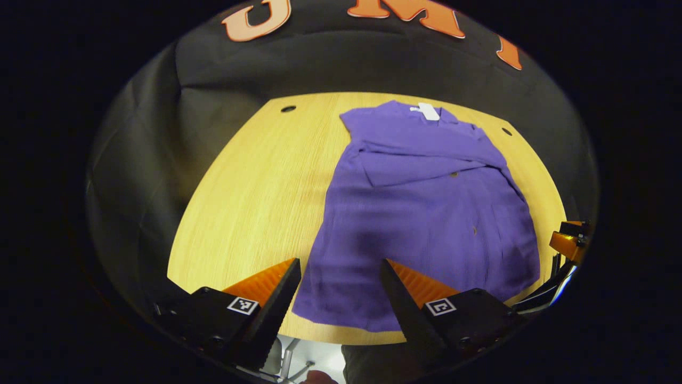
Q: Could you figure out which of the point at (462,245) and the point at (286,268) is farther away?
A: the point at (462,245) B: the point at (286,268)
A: A
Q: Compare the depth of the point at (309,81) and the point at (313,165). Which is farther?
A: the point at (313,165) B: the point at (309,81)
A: B
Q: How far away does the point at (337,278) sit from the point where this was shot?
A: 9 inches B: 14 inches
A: A
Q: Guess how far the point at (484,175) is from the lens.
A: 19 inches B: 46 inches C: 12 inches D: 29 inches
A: C
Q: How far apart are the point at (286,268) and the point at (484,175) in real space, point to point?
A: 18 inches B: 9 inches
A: A
